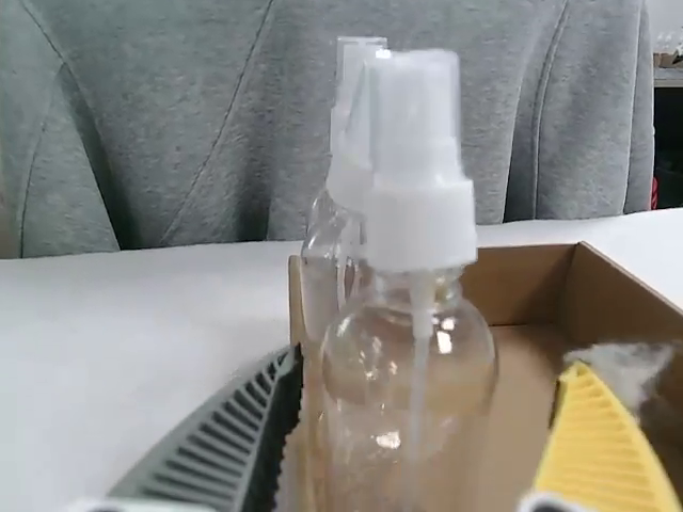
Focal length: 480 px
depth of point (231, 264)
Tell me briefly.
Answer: About 347 mm from the camera.
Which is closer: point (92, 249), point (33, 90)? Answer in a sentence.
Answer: It's point (33, 90).
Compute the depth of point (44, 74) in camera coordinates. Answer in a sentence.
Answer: It's roughly 317 mm from the lens.
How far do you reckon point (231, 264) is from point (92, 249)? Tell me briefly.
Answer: Roughly 116 mm in a straight line.
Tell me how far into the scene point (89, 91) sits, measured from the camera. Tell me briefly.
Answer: 326 mm, roughly.
